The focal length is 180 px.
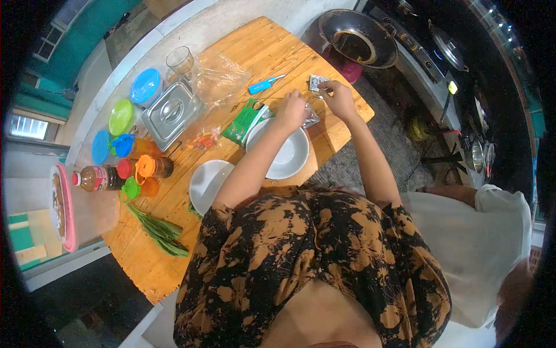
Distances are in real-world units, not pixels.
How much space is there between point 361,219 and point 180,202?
502mm

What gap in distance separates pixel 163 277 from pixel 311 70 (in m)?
0.896

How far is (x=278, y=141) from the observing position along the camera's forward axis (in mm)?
387

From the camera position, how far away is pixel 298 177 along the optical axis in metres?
0.511

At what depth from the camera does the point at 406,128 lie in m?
1.285

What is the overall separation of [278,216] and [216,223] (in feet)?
0.386

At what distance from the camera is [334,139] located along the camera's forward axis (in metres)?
0.515

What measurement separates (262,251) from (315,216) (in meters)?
0.105

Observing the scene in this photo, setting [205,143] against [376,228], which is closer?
[376,228]

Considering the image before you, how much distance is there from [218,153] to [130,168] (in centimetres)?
28.2

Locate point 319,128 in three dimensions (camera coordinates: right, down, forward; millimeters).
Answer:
(124, -146, 513)

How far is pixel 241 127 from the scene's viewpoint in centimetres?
47.5

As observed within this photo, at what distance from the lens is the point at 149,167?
0.381 meters

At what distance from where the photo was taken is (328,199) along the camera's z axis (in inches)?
10.67

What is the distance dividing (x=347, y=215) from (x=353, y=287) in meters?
0.102

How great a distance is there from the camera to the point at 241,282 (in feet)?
0.618

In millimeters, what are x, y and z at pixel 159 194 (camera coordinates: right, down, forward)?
(-389, 58, 491)

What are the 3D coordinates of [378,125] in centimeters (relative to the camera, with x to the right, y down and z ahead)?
(89.7, -45.4, 136.2)

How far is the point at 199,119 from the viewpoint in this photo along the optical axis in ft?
1.397

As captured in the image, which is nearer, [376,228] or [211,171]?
[376,228]
